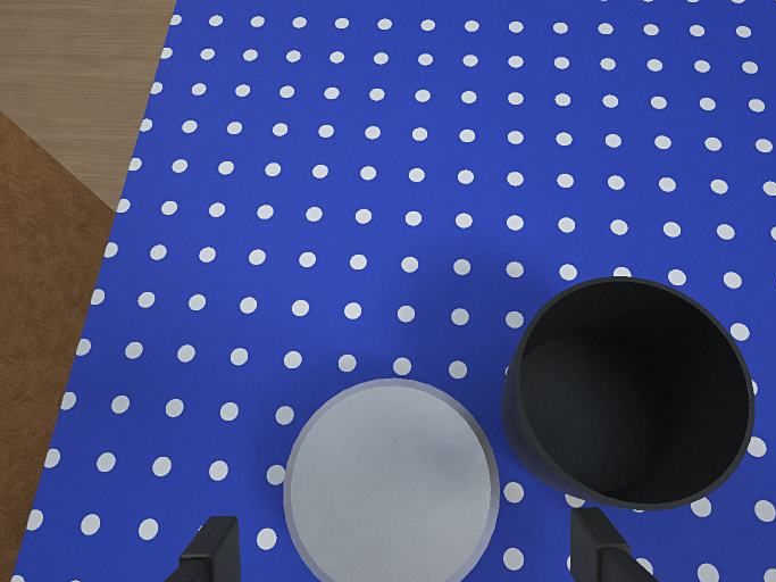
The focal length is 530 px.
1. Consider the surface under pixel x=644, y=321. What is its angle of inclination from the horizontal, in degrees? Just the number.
87
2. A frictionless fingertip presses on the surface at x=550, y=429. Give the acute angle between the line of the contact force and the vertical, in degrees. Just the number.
0
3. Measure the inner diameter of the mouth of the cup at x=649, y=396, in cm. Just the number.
7.7
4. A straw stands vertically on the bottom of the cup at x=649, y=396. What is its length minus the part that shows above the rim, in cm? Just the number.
6.1
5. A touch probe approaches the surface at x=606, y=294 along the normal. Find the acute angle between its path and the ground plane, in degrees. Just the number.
1
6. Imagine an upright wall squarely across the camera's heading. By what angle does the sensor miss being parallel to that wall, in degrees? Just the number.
68
